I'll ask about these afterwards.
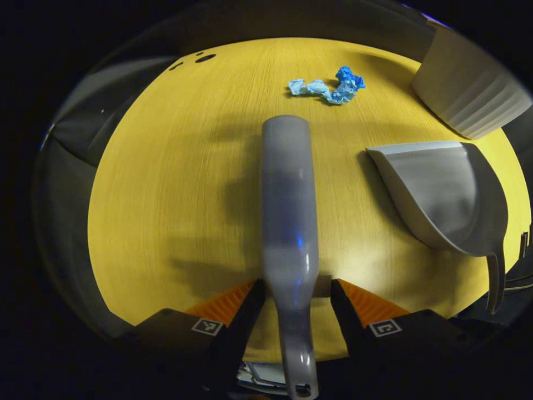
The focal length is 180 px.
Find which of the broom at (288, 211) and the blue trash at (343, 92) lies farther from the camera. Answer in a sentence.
As for the broom at (288, 211) and the blue trash at (343, 92), the farther away is the blue trash.
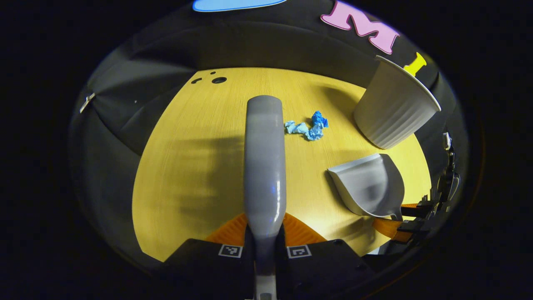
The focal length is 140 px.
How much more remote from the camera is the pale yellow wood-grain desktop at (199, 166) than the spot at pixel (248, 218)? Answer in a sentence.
The extra depth of the pale yellow wood-grain desktop at (199, 166) over the spot at pixel (248, 218) is 125 mm.
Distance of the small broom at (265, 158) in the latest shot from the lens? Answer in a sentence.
Looking through the camera, the small broom at (265, 158) in the latest shot is about 115 mm away.
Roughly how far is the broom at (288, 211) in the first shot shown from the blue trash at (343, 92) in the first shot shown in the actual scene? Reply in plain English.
Straight-line distance, the broom at (288, 211) in the first shot shown to the blue trash at (343, 92) in the first shot shown: 184 mm.
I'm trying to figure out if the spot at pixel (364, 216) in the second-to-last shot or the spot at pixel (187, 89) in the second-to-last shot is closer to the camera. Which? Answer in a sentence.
Looking at the spot at pixel (364, 216) in the second-to-last shot and the spot at pixel (187, 89) in the second-to-last shot, the camera sits closer to the spot at pixel (364, 216) in the second-to-last shot.
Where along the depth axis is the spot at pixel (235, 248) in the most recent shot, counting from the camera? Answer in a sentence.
The range from the camera to the spot at pixel (235, 248) in the most recent shot is 64 mm.
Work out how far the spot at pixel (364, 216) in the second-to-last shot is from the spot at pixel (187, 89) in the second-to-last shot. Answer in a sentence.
The spot at pixel (364, 216) in the second-to-last shot and the spot at pixel (187, 89) in the second-to-last shot sit about 332 mm from each other.
